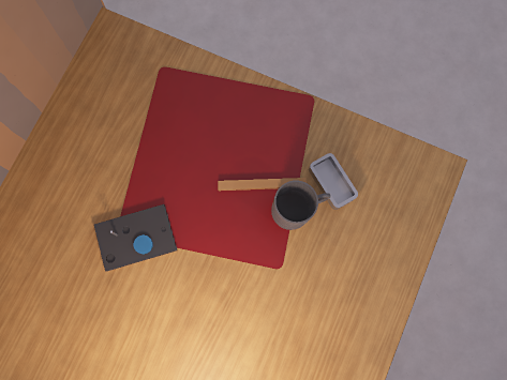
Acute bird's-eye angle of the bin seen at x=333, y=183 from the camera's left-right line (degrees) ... 60
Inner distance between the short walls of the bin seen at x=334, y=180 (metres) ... 0.11
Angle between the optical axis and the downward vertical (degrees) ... 13
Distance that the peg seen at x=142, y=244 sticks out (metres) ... 0.01
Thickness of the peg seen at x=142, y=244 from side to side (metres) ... 0.04
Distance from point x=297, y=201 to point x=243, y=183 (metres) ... 0.14
